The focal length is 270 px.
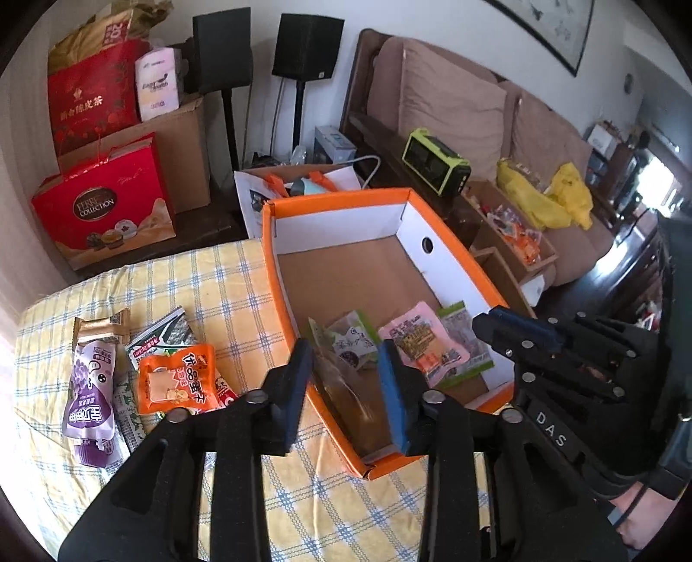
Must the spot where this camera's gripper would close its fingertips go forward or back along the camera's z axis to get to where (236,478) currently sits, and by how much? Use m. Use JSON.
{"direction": "back", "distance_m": 0.090}

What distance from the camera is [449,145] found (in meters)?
0.724

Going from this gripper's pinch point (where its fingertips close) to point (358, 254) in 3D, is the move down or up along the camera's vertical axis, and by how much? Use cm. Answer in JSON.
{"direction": "up", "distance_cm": 6.5}

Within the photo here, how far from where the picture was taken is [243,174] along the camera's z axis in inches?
23.30

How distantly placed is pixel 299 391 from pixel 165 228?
0.582 meters

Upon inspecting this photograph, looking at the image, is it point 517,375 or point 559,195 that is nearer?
point 517,375

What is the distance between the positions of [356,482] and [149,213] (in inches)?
23.08

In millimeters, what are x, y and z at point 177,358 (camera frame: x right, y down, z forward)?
(-142, 67, 190)

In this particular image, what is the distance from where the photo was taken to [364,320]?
0.837ft

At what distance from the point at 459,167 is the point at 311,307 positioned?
0.382 metres

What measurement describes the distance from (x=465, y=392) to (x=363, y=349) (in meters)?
0.115

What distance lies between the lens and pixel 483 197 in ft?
2.544

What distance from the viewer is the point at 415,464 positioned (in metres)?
0.180

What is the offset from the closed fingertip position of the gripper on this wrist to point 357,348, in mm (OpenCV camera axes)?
(11, 23, 90)

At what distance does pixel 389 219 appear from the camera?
32.1cm

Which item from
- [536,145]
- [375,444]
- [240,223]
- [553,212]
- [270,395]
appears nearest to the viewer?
[270,395]

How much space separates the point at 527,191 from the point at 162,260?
1066mm

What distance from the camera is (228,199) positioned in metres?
0.628

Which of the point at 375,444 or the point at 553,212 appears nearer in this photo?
the point at 375,444

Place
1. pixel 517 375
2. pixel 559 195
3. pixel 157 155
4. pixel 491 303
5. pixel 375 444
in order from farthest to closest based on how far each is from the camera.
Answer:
1. pixel 559 195
2. pixel 157 155
3. pixel 491 303
4. pixel 375 444
5. pixel 517 375

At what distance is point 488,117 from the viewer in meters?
0.748

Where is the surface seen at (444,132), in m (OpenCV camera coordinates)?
(0.314, -0.460, 0.702)

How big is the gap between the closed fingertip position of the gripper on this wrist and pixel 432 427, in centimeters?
7.1

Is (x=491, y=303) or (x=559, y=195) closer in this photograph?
(x=491, y=303)

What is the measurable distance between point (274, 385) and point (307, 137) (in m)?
1.044

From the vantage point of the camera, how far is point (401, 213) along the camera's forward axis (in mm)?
320

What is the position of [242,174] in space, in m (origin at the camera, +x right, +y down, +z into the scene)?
(-0.250, -0.260, 0.589)
